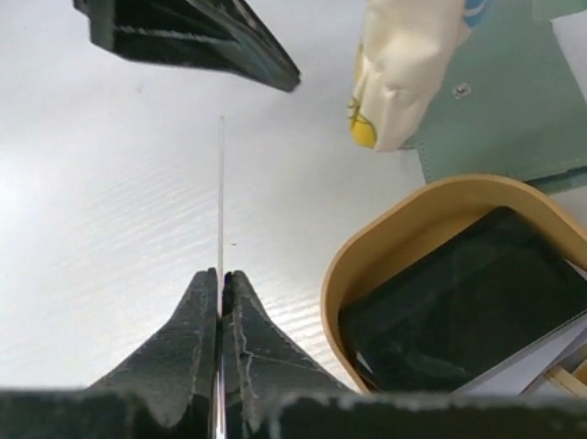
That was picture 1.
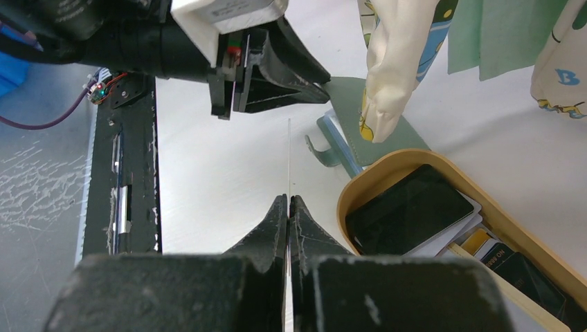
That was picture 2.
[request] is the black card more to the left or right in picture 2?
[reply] right
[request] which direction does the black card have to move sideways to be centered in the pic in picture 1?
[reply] left
